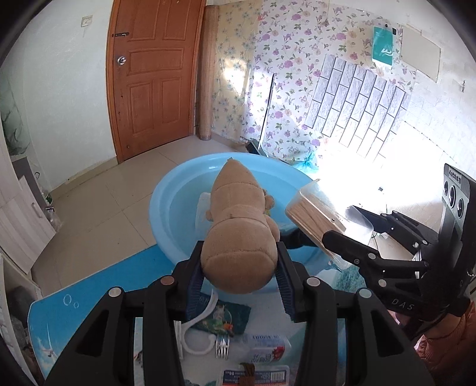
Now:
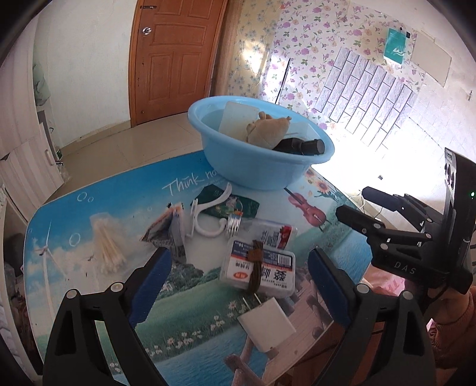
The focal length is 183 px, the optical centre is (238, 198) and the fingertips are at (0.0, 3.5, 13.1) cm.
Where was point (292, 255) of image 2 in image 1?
[286, 368]
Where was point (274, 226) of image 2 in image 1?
[265, 348]
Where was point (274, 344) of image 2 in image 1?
out of view
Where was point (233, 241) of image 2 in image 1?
[223, 370]
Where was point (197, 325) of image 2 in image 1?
out of view
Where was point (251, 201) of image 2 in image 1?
[240, 307]
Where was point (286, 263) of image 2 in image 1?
[279, 378]
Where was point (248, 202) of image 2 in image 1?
[237, 310]
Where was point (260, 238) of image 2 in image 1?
[252, 359]
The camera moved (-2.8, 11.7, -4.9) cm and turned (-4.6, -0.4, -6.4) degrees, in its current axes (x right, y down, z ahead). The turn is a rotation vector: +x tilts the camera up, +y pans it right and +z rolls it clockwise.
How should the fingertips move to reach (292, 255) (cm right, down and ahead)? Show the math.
Match in image 1: (286, 368)
Lens distortion: too large to triangulate
Depth ≈ 19.2 cm
Right of the camera ≈ 6.0 cm
Down from the camera ≈ 6.3 cm
Offset = (right, down, depth) - fingertips = (6.0, 6.3, 19.2) - (0.0, 3.5, 13.1) = (6.0, 2.8, 6.1) cm
Between the fingers? no
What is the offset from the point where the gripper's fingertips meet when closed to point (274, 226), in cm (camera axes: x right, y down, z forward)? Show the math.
Match in image 1: (265, 348)
Lens distortion: too large to triangulate
Depth ≈ 20.1 cm
Right of the camera = (x - centre x) × depth / focal length = (274 - 238) × 20.1 / 183 = 4.0 cm
Down from the camera = (y - centre y) × depth / focal length = (226 - 198) × 20.1 / 183 = 3.1 cm
Offset = (right, down, depth) - fingertips = (4.0, 3.1, 20.1) - (0.0, 3.5, 13.1) = (4.0, -0.4, 7.0) cm
Between the fingers? no
